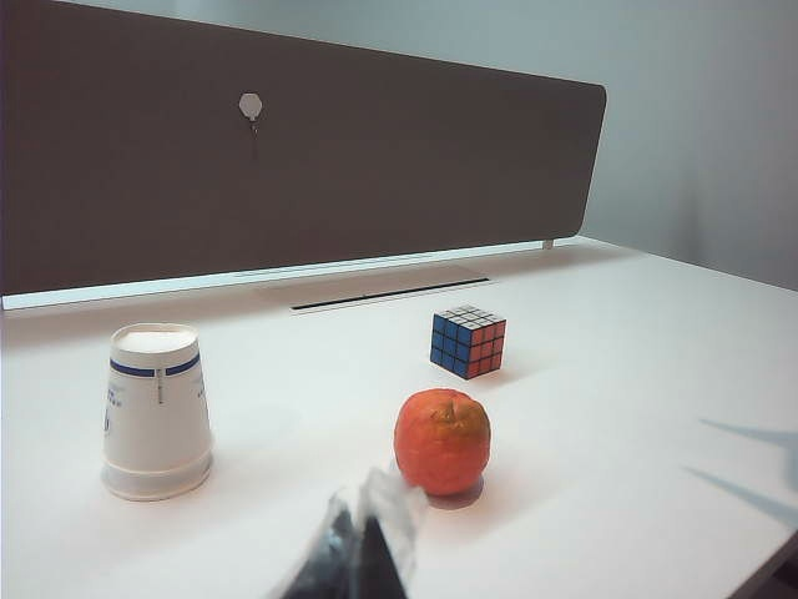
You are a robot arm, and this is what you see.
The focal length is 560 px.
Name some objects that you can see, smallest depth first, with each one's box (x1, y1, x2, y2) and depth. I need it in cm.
white paper cup: [102, 323, 212, 500]; 37.6 cm
orange fruit: [394, 388, 491, 495]; 38.7 cm
Rubik's cube: [430, 306, 506, 379]; 58.4 cm
dark desk divider panel: [2, 0, 605, 295]; 68.7 cm

